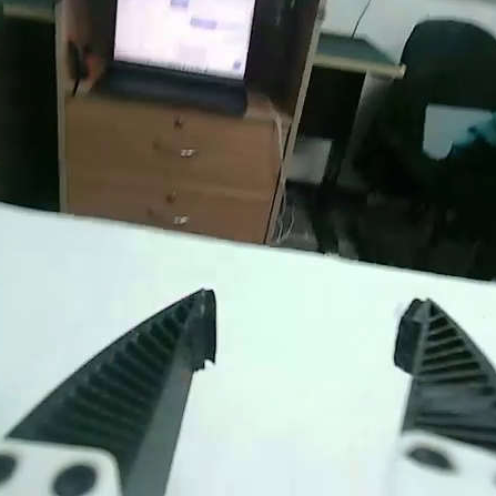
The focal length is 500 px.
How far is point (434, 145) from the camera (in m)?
1.744
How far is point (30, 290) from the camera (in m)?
0.330
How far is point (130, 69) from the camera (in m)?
1.318
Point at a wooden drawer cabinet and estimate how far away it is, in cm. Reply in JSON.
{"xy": [173, 169], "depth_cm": 123.8}
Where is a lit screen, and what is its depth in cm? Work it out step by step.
Pixel: (183, 30)
Endpoints: (117, 13), (249, 35)
Apparent span = sqrt((249 - 117)**2 + (35 - 13)**2) = 134 px
Actual span ~ 32.5 cm
Depth = focal length * actual span / apparent span = 500 * 32.5 / 134 = 121.3 cm
